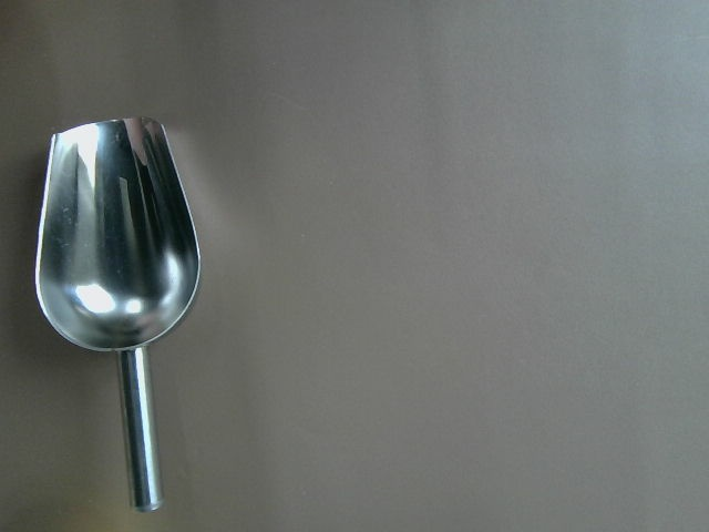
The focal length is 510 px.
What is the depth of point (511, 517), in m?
0.364
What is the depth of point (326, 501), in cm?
35.8
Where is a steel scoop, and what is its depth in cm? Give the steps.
Position in the image: (117, 243)
Opposite edges: (44, 315), (184, 315)
Size in pixels = 184 - 44 = 140 px
Physical size ~ 8.0 cm
Depth = focal length * physical size / size in pixels = 510 * 8.0 / 140 = 29.1 cm
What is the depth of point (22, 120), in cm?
33.2
